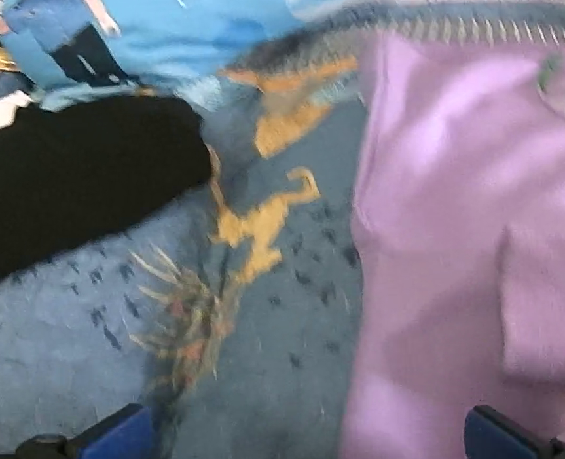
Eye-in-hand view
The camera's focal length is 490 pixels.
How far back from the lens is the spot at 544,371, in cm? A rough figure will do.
Depth: 17 centimetres.
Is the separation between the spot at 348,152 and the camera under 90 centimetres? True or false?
true
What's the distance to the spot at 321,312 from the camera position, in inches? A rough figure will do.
It's 10 inches away.
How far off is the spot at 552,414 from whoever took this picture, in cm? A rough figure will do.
I'd estimate 17 centimetres.
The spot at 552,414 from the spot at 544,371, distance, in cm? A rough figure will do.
About 2 centimetres.
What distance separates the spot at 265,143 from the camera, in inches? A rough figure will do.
It's roughly 18 inches from the lens.
